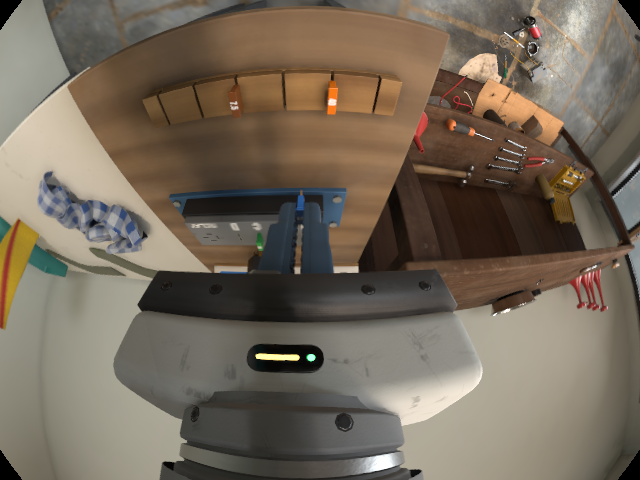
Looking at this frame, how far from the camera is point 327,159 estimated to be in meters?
0.197

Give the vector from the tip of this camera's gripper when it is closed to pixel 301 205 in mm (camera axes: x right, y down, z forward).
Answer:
(1, -5, -13)

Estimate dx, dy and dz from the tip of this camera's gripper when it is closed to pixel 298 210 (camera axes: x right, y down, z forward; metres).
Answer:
(0.000, -0.001, -0.014)

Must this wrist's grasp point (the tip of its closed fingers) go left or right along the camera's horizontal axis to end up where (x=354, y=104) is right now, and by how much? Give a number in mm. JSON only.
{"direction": "right", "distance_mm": 37}

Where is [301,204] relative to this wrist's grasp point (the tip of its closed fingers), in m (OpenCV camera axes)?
(0.001, -0.006, -0.012)

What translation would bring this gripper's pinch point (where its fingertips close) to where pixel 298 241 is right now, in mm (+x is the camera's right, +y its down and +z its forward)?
(-10, 20, 95)

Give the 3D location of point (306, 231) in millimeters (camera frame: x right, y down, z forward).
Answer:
(-7, -5, 125)

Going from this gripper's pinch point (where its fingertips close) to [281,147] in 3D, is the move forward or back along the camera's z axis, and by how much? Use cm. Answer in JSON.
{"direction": "forward", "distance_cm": 2.0}

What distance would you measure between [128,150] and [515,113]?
1.416m

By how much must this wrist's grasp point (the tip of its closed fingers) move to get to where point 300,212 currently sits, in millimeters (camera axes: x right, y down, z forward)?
(1, 0, -12)

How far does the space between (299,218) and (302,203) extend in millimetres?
11

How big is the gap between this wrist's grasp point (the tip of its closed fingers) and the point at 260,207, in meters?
0.076

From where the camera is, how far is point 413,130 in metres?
0.165

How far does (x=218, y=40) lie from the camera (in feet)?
0.310

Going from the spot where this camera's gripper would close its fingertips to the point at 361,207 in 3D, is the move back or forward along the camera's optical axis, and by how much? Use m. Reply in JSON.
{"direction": "forward", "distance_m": 0.101}

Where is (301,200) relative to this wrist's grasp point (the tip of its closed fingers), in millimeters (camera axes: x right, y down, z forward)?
(1, -8, -11)

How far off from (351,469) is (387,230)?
0.655 m

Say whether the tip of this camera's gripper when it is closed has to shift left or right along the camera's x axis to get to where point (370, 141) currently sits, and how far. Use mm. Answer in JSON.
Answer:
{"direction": "right", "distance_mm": 56}

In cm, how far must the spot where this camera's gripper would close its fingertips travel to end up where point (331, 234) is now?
16.0

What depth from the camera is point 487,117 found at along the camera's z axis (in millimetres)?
769
